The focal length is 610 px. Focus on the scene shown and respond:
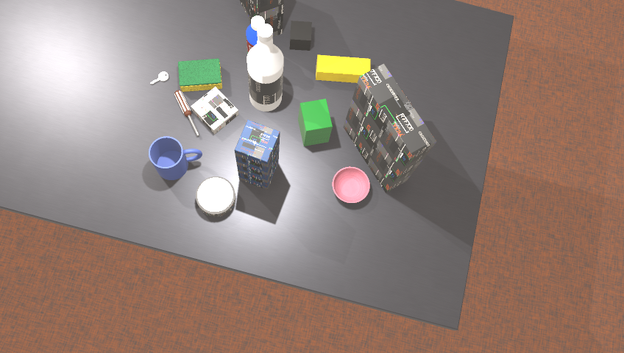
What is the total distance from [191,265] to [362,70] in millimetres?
1121

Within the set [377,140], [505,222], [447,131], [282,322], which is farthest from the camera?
[505,222]

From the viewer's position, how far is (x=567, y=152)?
2.436 m

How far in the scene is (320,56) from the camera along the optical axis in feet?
4.654

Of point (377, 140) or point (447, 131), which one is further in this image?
point (447, 131)

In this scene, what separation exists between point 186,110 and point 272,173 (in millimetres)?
250

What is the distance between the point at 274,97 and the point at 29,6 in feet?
2.110

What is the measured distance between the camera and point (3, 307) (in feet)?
6.960

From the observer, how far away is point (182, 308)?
7.093 feet

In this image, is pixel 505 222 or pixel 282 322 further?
pixel 505 222

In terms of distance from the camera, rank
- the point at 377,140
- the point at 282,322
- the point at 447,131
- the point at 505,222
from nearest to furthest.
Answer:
the point at 377,140 → the point at 447,131 → the point at 282,322 → the point at 505,222

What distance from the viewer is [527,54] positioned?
8.377 ft

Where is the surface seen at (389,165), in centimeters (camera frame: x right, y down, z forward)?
(16.1, -2.4, 126.3)

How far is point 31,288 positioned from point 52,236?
19.4 centimetres

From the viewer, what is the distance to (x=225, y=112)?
138.0cm

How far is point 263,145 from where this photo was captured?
46.49 inches

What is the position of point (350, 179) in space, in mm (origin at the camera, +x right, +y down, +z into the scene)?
(88, 6, 1381)

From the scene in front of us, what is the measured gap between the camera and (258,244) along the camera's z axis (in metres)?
1.328

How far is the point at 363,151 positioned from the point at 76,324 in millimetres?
1329

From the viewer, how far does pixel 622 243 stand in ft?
7.684

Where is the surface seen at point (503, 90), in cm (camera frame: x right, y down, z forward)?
(78.6, -35.2, 249.6)

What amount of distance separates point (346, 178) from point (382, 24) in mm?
411

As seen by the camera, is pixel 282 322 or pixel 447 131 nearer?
pixel 447 131
